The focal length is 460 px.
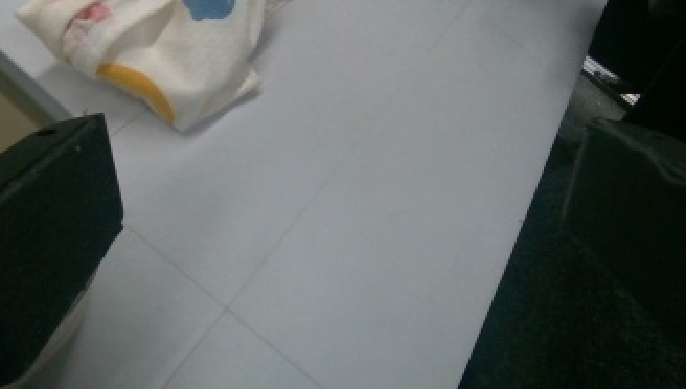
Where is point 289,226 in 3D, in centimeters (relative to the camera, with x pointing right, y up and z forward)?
(-2.6, -1.6, 22.1)

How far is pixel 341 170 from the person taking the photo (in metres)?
0.248

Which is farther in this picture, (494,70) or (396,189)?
(494,70)

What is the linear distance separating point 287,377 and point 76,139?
14.9 cm

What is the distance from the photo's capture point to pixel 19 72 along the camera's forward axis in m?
0.110

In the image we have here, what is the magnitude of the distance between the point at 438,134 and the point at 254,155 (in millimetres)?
121

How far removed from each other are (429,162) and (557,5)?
258 mm

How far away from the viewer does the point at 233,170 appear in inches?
8.76

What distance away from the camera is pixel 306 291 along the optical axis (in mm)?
211

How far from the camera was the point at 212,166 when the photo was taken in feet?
0.718

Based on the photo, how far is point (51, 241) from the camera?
0.066m

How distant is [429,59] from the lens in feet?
1.045

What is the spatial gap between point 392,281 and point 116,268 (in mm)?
128

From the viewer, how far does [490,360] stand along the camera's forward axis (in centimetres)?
23.9

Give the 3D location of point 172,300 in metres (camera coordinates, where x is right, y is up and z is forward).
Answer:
(-0.071, -0.044, 0.186)

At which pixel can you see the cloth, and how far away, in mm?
[166,17], 205 mm

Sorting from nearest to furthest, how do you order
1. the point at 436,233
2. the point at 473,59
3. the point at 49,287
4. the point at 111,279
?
the point at 49,287
the point at 111,279
the point at 436,233
the point at 473,59

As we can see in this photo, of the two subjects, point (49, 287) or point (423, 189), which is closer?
point (49, 287)
